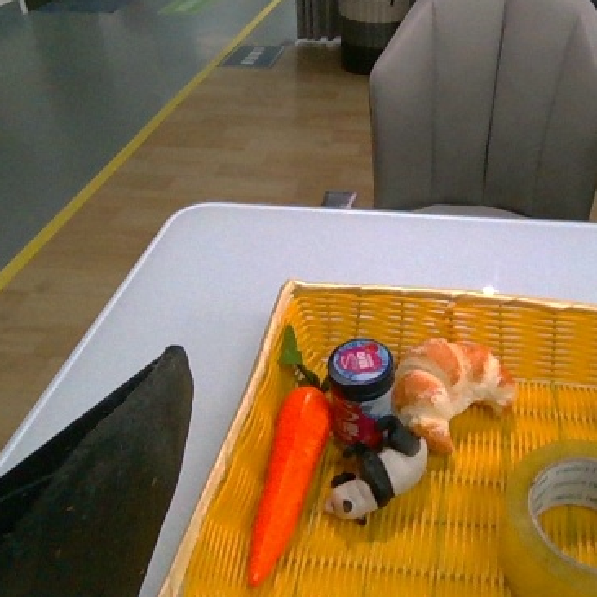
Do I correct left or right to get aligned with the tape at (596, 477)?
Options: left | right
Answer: right
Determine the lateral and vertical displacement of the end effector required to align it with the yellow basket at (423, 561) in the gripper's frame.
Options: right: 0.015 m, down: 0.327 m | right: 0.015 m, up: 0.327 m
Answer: right: 0.015 m, down: 0.327 m
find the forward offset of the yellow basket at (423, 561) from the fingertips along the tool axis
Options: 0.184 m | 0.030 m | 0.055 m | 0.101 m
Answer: 0.184 m
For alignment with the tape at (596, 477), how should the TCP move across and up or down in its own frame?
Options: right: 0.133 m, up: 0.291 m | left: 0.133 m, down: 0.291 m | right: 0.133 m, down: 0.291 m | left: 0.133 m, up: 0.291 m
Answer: right: 0.133 m, down: 0.291 m
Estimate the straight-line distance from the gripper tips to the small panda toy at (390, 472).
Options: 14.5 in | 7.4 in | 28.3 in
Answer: 14.5 in
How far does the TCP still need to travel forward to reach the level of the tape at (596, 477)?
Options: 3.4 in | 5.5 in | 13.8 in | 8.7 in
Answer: 8.7 in
